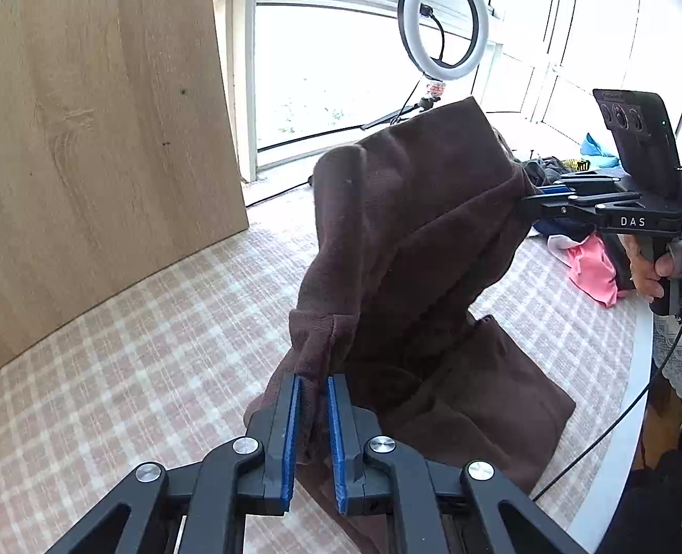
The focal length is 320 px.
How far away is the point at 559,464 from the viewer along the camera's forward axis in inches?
9.77

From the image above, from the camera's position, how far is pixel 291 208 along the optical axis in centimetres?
48.3

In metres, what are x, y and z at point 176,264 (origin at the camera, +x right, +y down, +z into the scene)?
(-0.216, -0.018, 0.380)

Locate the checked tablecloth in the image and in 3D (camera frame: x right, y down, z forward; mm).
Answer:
(138, 362), at (-215, 90, 282)

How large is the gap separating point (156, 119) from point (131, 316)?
0.755ft

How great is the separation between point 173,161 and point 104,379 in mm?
254

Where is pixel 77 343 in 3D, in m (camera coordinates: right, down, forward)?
(-0.317, 0.077, 0.282)

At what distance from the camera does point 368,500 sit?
58 mm

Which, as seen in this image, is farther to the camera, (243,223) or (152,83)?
(243,223)

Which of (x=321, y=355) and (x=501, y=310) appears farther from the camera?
(x=501, y=310)

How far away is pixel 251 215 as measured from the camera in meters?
0.462

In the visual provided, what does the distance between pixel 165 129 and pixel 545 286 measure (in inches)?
22.45

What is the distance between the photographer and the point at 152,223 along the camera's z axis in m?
0.338

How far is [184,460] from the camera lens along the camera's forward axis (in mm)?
226

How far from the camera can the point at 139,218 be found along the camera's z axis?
321 mm

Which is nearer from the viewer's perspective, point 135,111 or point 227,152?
point 135,111

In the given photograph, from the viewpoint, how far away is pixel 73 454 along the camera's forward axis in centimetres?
19.8

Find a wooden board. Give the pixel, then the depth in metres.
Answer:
(60, 155), 0.219 metres

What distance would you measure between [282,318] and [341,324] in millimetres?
241

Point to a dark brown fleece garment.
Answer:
(413,259)

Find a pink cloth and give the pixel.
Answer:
(590,269)
